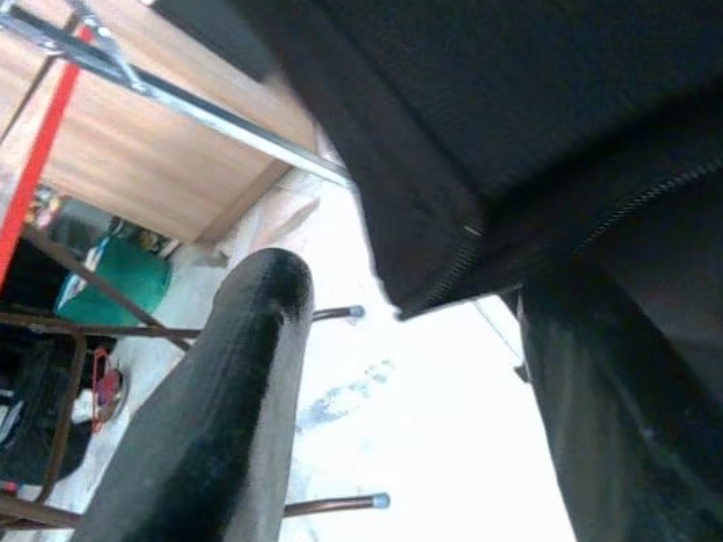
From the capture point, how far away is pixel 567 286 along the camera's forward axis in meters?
0.077

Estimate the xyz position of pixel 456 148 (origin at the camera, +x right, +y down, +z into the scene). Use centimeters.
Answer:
(1.1, -1.4, 6.3)

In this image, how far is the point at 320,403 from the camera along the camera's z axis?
113.6 centimetres

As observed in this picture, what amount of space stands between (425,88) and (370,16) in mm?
11

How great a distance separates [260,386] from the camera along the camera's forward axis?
6.4 centimetres

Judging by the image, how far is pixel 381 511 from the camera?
3.077ft

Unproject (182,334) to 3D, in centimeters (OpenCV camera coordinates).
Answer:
(-36.9, 12.9, 113.0)

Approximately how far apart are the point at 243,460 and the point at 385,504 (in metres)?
0.958

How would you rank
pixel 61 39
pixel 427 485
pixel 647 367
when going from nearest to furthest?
pixel 647 367 → pixel 61 39 → pixel 427 485

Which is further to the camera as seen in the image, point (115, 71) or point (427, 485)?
point (427, 485)

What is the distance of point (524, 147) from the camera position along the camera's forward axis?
61mm

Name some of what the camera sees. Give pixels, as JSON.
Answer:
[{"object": "cloth", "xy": [554, 96]}]

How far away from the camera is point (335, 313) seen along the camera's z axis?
3.640 ft

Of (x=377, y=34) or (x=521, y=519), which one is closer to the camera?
(x=377, y=34)

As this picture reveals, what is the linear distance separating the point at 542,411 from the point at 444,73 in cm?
5.3

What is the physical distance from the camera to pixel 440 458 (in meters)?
0.891

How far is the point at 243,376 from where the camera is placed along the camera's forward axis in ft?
0.208
